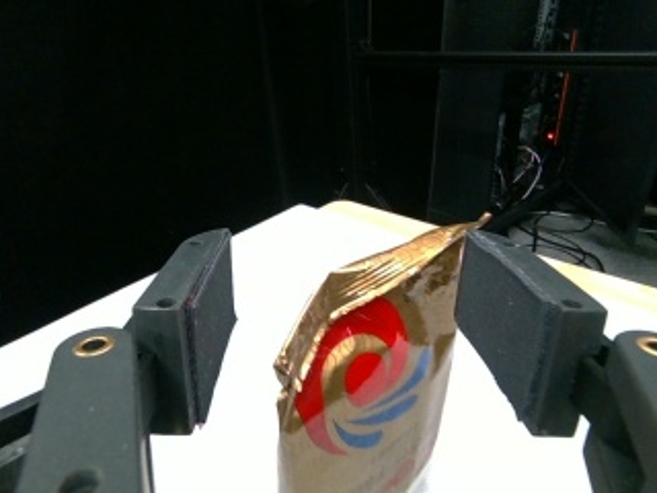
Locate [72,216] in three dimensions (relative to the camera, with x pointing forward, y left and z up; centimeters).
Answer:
(101.8, 60.4, 7.0)

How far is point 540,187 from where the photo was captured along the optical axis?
6.170ft

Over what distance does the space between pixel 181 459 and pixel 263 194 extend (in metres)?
1.17

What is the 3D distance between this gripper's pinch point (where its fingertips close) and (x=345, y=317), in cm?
3.3

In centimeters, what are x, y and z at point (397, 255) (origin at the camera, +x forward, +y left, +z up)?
(15.7, -2.4, -0.3)

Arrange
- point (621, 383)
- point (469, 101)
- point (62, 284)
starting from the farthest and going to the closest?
point (469, 101)
point (62, 284)
point (621, 383)

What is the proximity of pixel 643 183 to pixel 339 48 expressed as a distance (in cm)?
105.7

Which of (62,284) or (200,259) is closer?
(200,259)

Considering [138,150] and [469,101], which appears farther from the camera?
[469,101]

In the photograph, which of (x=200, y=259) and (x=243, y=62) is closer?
(x=200, y=259)

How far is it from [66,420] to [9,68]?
1.08m

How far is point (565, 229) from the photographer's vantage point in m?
1.87

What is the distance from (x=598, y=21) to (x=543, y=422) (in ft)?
6.52

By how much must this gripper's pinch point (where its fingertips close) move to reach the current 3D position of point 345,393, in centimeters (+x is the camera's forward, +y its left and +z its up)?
(3.3, -0.2, -3.9)

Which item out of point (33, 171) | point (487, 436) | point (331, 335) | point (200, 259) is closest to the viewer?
point (200, 259)

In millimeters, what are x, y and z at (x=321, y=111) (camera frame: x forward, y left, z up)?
(1503, 26, 453)

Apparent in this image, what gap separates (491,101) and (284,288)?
1224mm

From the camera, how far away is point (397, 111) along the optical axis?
1.46 metres

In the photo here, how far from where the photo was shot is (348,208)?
2.099 ft

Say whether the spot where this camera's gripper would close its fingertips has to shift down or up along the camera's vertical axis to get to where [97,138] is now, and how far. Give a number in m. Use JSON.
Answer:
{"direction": "up", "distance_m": 0.261}

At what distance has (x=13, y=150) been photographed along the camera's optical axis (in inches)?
35.43

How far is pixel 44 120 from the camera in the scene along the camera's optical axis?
926 millimetres

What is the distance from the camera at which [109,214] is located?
42.49 inches

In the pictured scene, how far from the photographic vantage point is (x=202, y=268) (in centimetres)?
8.7

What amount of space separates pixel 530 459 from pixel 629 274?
5.196ft

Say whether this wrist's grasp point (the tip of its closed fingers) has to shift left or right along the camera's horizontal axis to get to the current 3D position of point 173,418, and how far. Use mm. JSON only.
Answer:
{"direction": "left", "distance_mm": 31}

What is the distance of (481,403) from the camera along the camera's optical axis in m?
0.32
